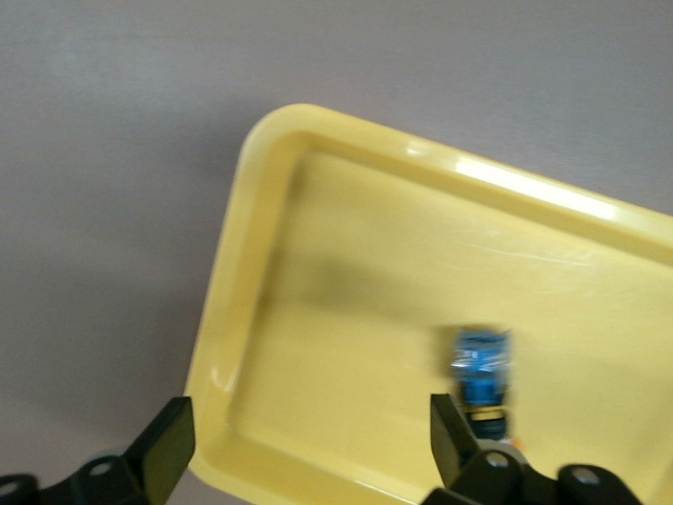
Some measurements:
Input: Please verify whether the lens is less than 0.5 m from the spot at (x=235, y=23). Yes or no?
Output: yes
Input: Estimate depth: the spot at (x=111, y=29). Measure in meters.
Output: 0.254 m
Input: what depth is the spot at (x=27, y=104) at
Measure in meters.
Output: 0.275 m
Input: From where the camera stands, is the spot at (x=51, y=76) or the spot at (x=603, y=54) closer?
Output: the spot at (x=603, y=54)
Input: Between the spot at (x=235, y=23) and the spot at (x=51, y=76), what's the distance? Measure in meters.
Output: 0.134 m
Input: What's the camera depth reading for the spot at (x=25, y=453)? Measure in meters.
Output: 0.342 m
Input: I need the actual distance from the spot at (x=12, y=326) to the spot at (x=27, y=104), not the on-screen one. Measure in meters.
Output: 0.171 m
